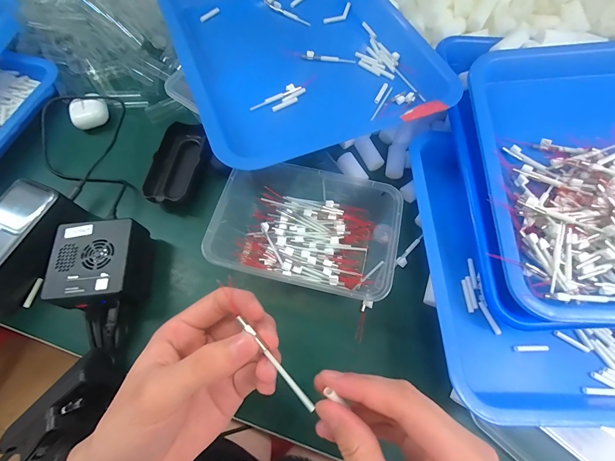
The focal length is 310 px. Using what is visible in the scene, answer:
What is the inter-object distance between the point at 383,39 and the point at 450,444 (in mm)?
416

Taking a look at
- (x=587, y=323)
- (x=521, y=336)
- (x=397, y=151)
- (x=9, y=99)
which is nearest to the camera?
(x=587, y=323)

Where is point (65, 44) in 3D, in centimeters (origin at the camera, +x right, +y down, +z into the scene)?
(-35.5, -27.4, 44.9)

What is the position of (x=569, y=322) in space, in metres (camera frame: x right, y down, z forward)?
(0.215, 0.075, 0.250)

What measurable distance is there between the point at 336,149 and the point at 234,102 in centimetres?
13.3

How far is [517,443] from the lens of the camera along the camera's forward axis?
0.257 m

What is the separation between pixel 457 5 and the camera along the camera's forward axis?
15.01 inches

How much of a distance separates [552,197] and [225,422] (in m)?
0.336

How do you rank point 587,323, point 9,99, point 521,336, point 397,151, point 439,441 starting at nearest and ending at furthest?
1. point 439,441
2. point 587,323
3. point 521,336
4. point 397,151
5. point 9,99

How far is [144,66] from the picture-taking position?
1.413 ft

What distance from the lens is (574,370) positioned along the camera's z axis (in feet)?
0.883

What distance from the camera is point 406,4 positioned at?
0.407 meters

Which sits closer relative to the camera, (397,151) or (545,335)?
(545,335)

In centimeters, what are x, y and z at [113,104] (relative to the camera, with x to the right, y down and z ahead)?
(-26.9, -17.4, 42.2)

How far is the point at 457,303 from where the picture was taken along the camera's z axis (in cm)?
28.5

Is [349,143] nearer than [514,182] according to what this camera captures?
No

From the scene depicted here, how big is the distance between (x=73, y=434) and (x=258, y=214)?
232 millimetres

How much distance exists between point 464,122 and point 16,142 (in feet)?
1.795

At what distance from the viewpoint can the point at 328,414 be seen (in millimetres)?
158

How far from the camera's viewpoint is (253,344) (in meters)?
0.157

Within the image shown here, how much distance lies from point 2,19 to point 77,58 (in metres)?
0.097

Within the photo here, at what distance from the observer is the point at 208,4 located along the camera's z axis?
408mm

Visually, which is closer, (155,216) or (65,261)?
(65,261)
